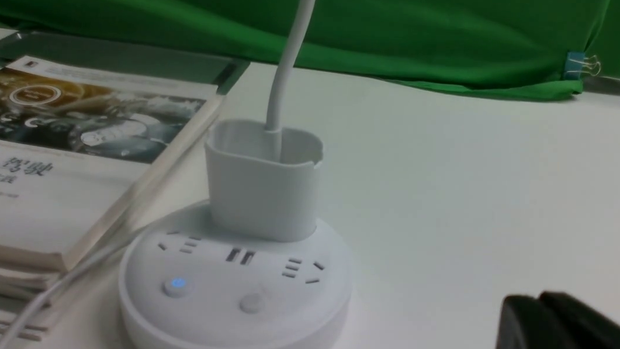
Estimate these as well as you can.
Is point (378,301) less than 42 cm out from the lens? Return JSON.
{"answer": true}

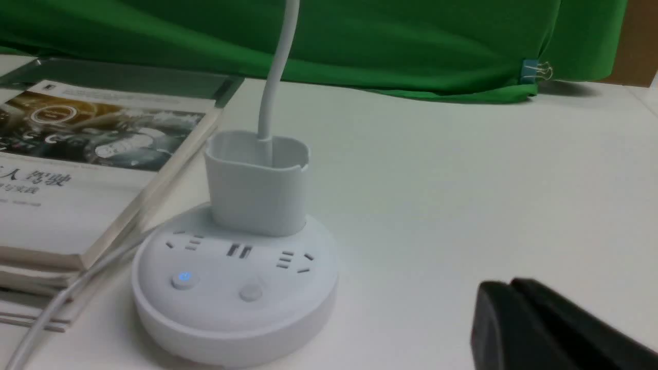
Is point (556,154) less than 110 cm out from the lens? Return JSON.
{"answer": true}

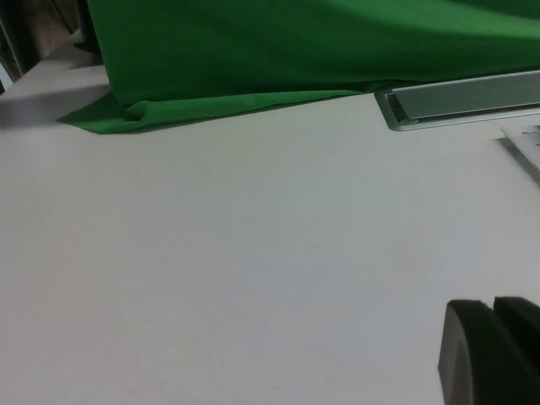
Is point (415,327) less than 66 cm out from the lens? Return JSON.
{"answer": true}

